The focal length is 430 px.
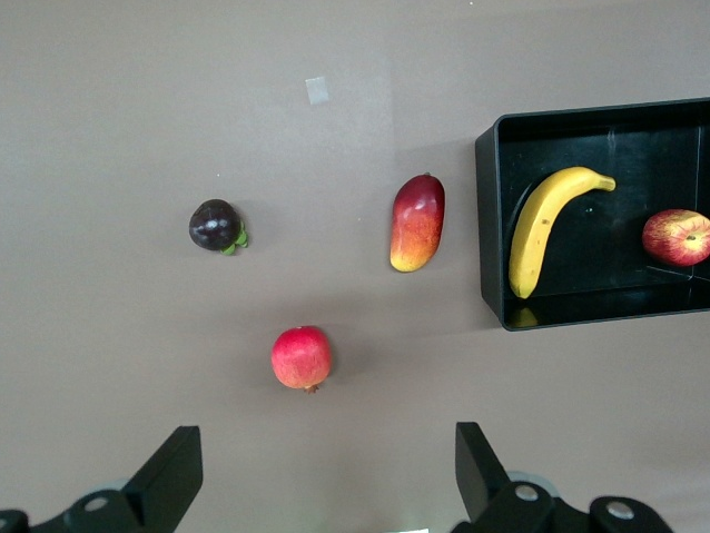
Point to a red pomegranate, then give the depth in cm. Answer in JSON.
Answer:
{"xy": [302, 357], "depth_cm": 52.3}

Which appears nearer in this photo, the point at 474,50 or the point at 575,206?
the point at 474,50

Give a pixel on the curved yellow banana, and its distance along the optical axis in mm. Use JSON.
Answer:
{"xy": [541, 225], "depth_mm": 534}

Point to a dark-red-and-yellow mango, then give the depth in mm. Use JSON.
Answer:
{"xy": [418, 220], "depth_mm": 513}

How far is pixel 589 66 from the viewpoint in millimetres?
543

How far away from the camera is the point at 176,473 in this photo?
129 mm

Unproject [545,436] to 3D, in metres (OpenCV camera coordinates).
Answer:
(0.282, 0.252, 0.628)

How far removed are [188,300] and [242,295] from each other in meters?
0.071

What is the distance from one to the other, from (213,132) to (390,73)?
0.232 meters

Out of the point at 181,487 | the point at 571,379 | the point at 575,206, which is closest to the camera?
the point at 181,487

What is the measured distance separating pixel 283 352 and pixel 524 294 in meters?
0.320

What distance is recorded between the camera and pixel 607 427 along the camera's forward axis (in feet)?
2.065

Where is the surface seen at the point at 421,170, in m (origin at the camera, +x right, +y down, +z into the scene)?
(0.085, -0.123, 0.556)

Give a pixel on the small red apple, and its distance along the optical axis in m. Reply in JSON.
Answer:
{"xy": [677, 236], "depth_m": 0.520}

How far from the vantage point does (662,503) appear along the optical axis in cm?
65.5

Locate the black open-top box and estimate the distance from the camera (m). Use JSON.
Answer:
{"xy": [490, 209], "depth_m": 0.508}

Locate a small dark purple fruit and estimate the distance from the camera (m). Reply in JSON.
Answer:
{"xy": [215, 225], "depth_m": 0.501}

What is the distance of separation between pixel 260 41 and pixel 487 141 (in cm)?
29.7

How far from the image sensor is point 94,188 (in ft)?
1.783

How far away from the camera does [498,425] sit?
2.041 feet

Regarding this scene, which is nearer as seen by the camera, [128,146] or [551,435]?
[128,146]

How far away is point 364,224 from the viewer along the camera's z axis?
0.564 meters

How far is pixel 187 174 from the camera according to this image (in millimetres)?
545
